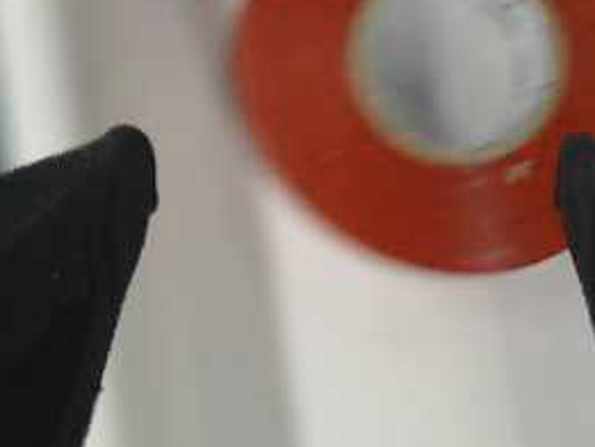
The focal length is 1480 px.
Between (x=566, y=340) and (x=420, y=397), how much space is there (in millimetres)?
29

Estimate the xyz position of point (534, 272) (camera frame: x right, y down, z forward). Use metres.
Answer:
(0.043, 0.009, 0.270)

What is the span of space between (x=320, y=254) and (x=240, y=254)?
0.014 m

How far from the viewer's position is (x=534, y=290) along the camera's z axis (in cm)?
27.0

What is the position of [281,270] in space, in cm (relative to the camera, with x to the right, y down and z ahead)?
(-0.3, 0.8, 26.4)

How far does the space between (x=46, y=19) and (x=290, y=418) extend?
8.7 cm

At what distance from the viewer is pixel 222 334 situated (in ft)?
0.862

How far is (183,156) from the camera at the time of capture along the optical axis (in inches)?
10.31

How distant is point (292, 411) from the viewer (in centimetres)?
26.5

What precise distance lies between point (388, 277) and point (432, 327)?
0.012 metres

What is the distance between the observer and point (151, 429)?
251 millimetres

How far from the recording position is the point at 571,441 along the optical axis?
0.890ft

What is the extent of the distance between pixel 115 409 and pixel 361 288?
0.183 feet

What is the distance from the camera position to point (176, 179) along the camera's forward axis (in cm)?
26.2

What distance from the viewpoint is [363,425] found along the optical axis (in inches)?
10.49

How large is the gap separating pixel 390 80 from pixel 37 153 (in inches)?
2.74

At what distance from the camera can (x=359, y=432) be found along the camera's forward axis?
26.6 cm

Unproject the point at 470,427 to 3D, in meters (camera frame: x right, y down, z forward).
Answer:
(0.031, 0.037, 0.269)
